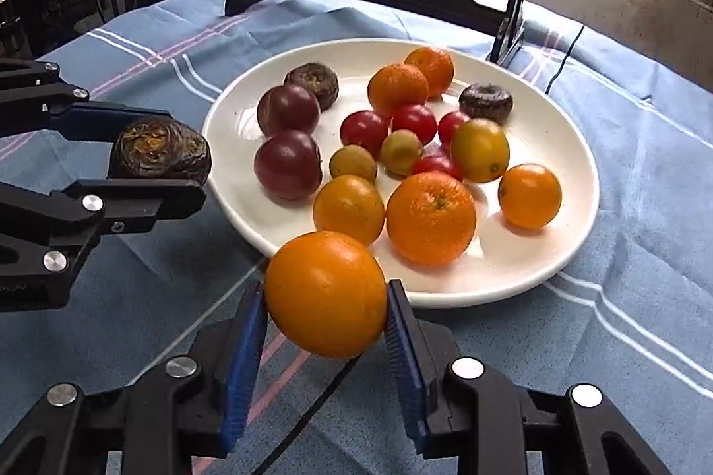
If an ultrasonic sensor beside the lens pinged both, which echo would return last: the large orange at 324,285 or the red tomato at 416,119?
the red tomato
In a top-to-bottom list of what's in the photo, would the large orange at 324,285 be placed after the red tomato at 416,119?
yes
